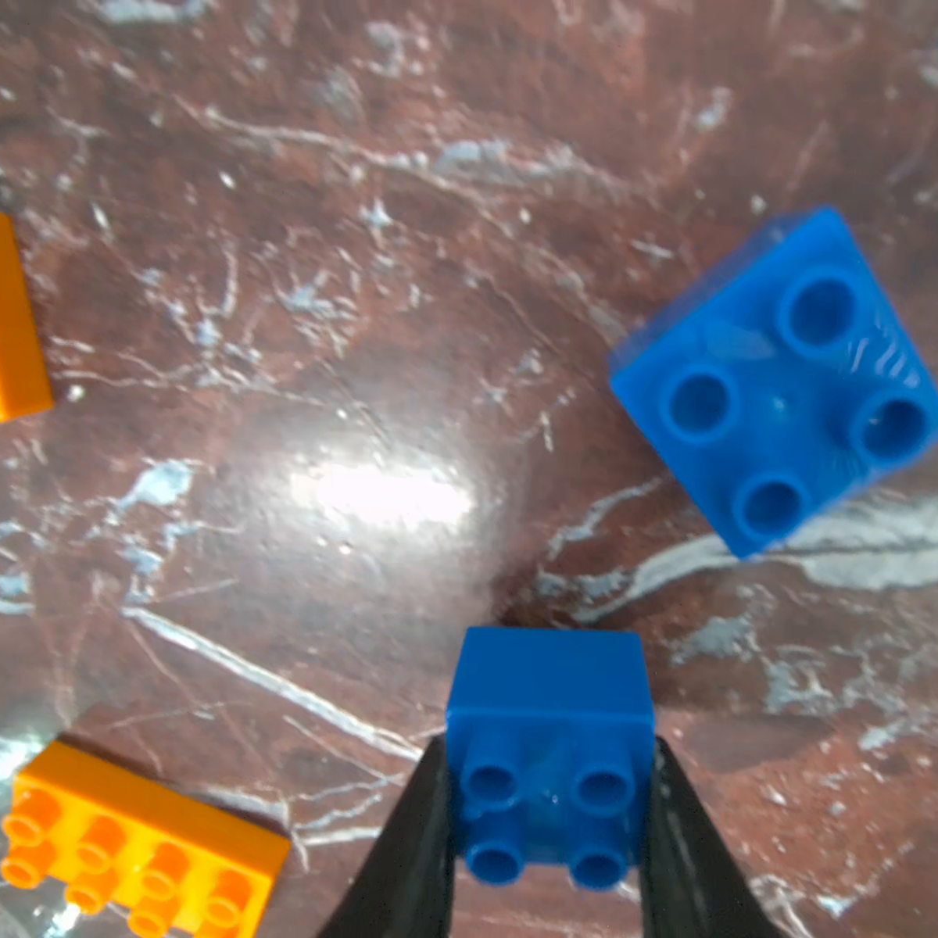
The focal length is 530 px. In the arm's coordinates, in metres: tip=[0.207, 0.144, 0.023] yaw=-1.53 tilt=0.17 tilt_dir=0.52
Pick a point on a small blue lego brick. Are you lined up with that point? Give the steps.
Small blue lego brick: pixel (548, 690)
Going straight down, the gripper lands at: (547, 761)
Error right in the picture ≈ 0.000 m
Error up in the picture ≈ 0.019 m
Picture right, in the arm's axes = (cos(yaw), sin(yaw)) = (cos(-1.53), sin(-1.53)) = (0.041, -0.999)
Picture up, in the arm's axes = (-sin(yaw), cos(yaw)) = (0.999, 0.041)
Move = error right · picture right + error up · picture up = 0.000 · (0.041, -0.999) + 0.019 · (0.999, 0.041) = (0.019, 0.001) m
Target = tip + move = (0.207, 0.144) + (0.019, 0.001) = (0.226, 0.145) m
Distance to move = √(0.019² + 0.001²) = 0.019 m
Lined up (within 0.02 m)? 0.019 < 0.02, so yes
